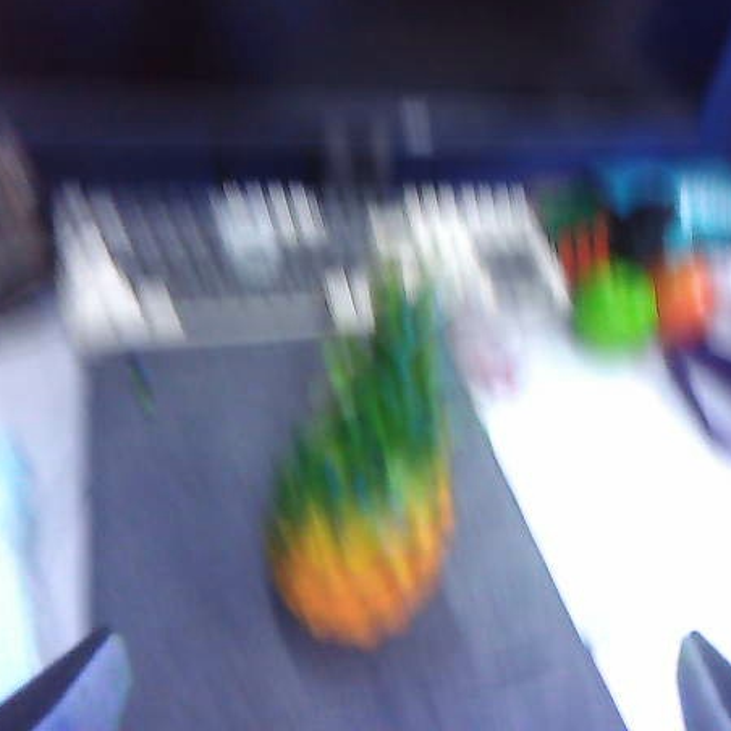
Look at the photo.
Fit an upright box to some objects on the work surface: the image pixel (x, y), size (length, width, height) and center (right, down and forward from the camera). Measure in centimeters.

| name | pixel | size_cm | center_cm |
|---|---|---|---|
| orange toy | [358, 579] | [9.3, 4.1, 12.3] | [-0.4, 11.9, 42.2] |

